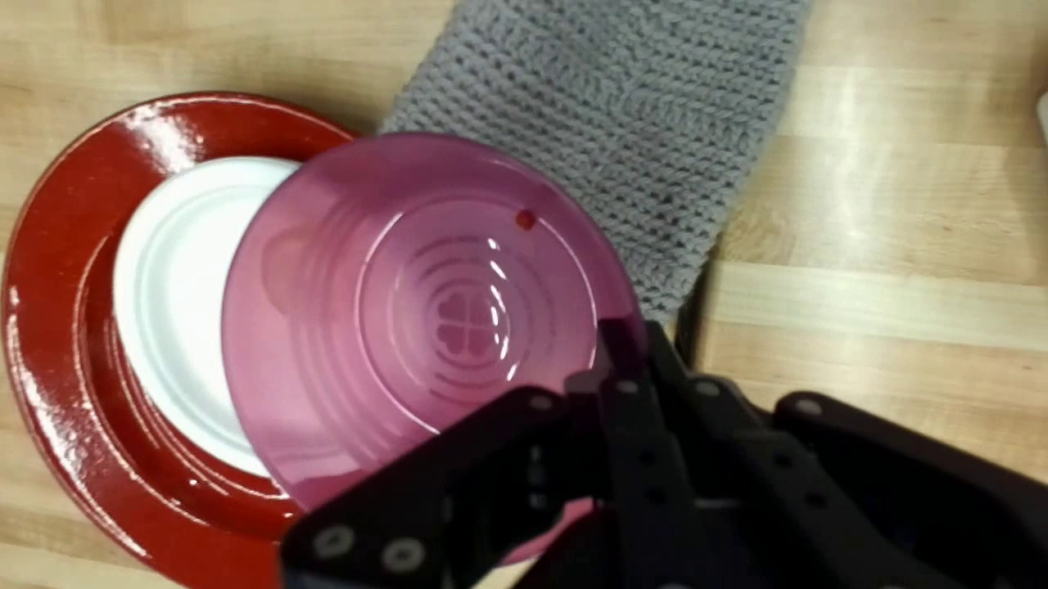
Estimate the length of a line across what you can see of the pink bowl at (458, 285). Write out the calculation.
Physical size ≈ 12.3 cm
Opposite edges: (227, 373), (580, 208)
Apparent size = √((580 − 227)² + (373 − 208)²) = 390 px
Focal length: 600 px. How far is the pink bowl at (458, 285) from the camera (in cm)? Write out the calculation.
Depth = focal length × physical size / apparent size = 600 × 12.3 / 390 = 18.9 cm
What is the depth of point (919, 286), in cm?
25.1
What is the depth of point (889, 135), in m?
0.237
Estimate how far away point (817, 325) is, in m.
0.263
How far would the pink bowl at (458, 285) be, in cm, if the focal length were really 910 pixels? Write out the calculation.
Depth = focal length × physical size / apparent size = 910 × 12.3 / 390 = 28.7 cm
